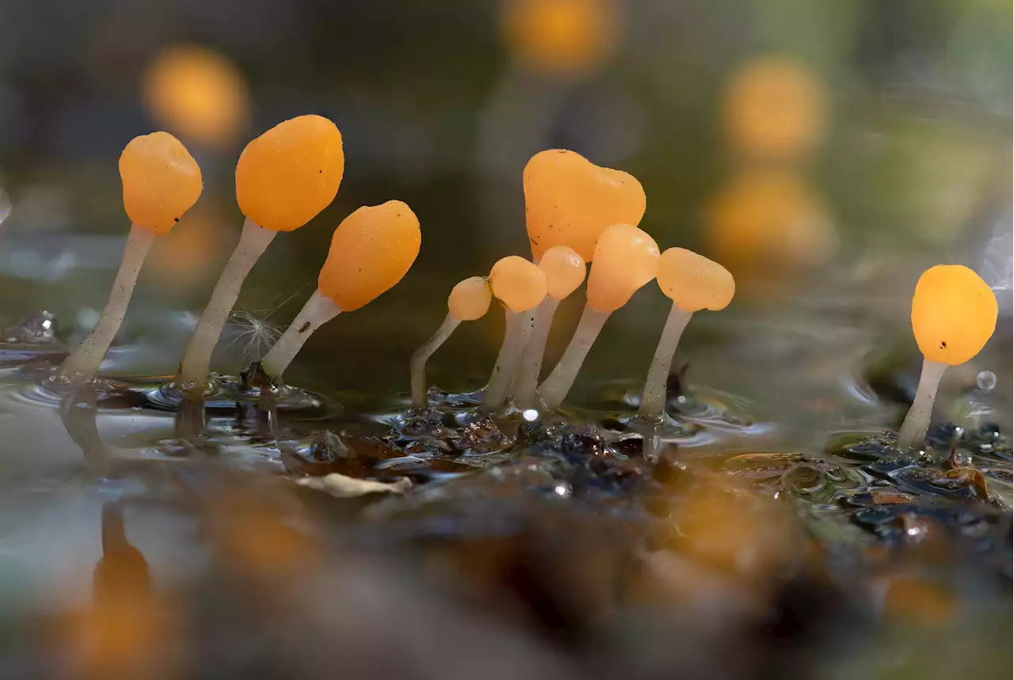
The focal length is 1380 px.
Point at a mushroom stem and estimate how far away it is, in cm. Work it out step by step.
Pixel: (221, 305)
Opposite edges: (184, 390), (257, 226)
Span in the image = √((257 - 184)² + (390 - 226)²) = 180 px
Actual span ≈ 2.0 cm
Distance = focal length · actual span / span in the image = 1380 · 2.0 / 180 = 15.3 cm
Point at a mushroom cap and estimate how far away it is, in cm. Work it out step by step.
Pixel: (576, 202)
Opposite edges: (524, 202), (646, 199)
Span in the image = √((646 - 524)² + (202 - 199)²) = 122 px
Actual span ≈ 1.3 cm
Distance = focal length · actual span / span in the image = 1380 · 1.3 / 122 = 14.7 cm
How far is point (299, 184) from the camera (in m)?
0.141
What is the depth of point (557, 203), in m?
0.144
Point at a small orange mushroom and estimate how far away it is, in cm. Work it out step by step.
Pixel: (268, 209)
Opposite edges: (180, 385), (319, 118)
Span in the image = √((319 - 180)² + (385 - 118)²) = 301 px
Actual span ≈ 3.1 cm
Distance = focal length · actual span / span in the image = 1380 · 3.1 / 301 = 14.2 cm
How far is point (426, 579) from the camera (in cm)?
12.1
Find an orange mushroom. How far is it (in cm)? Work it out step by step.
Pixel: (150, 217)
Opposite edges: (81, 381), (174, 138)
Span in the image = √((174 - 81)² + (381 - 138)²) = 260 px
Actual span ≈ 2.7 cm
Distance = focal length · actual span / span in the image = 1380 · 2.7 / 260 = 14.3 cm
